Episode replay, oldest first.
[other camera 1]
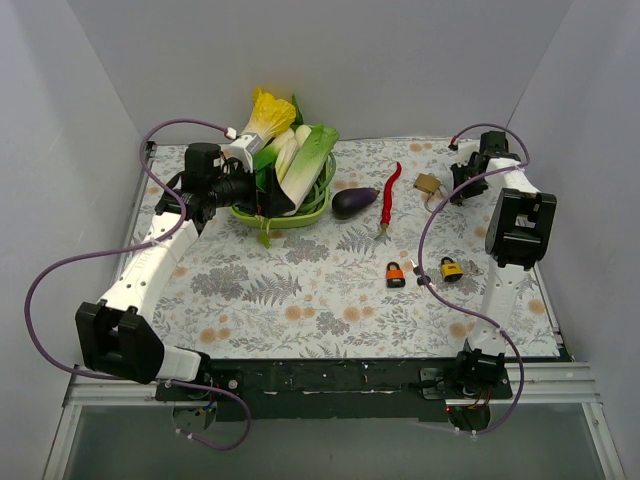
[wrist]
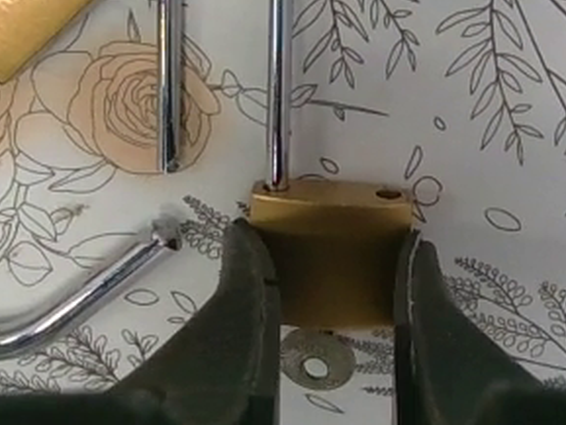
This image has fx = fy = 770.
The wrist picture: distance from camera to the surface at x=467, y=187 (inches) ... 5.8
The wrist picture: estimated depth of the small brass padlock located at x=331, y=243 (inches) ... 5.5
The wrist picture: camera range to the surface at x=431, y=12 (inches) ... 5.3
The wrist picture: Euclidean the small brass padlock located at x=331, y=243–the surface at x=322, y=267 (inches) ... 0.2
